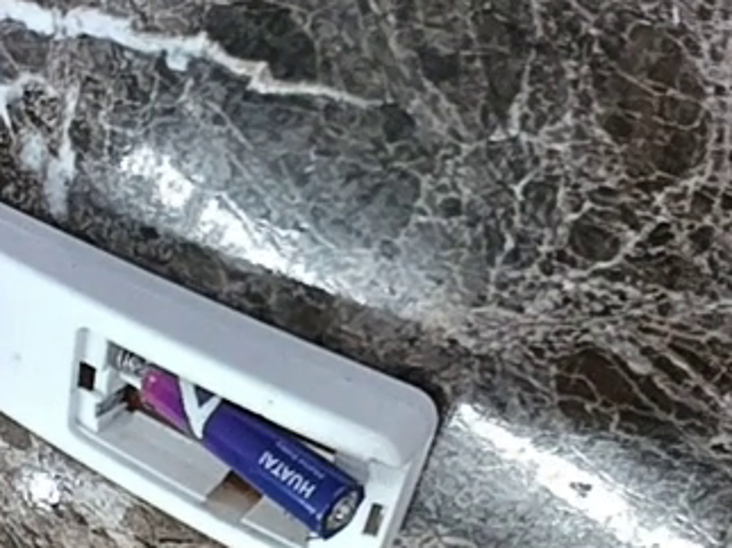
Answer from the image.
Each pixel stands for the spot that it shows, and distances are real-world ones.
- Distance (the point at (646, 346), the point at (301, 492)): 2 inches
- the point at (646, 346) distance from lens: 5 inches
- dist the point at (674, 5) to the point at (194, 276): 4 inches
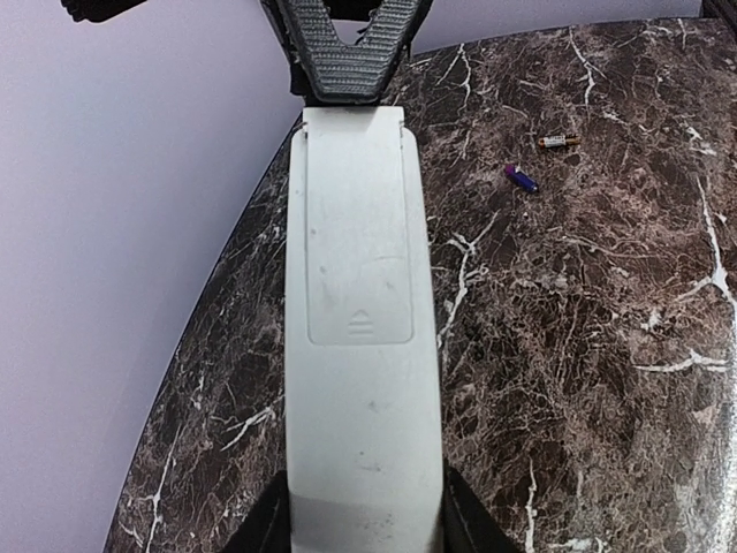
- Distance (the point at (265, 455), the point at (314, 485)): 12 inches
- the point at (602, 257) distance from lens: 11 inches
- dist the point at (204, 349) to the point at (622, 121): 22 inches
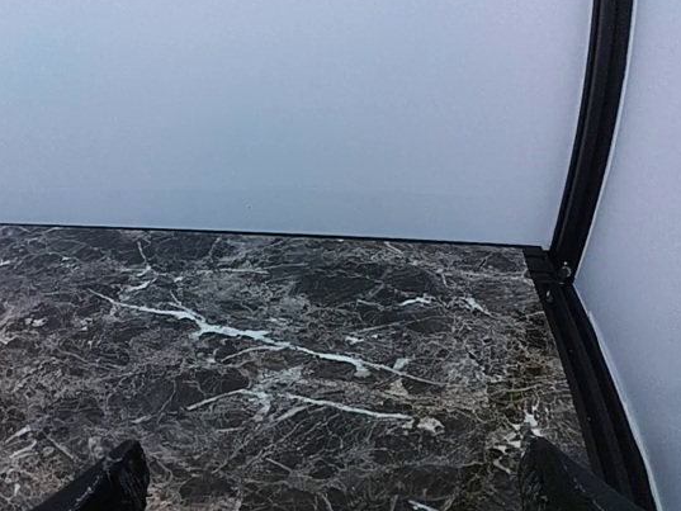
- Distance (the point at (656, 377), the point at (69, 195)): 27 inches
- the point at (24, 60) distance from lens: 16 inches
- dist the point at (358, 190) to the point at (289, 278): 5 inches
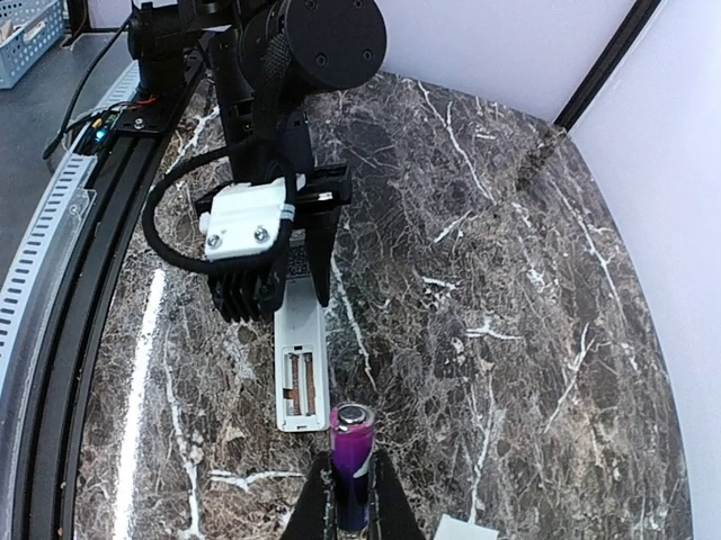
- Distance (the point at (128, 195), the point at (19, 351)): 8 inches
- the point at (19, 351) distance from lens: 10 inches
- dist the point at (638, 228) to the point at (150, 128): 30 inches
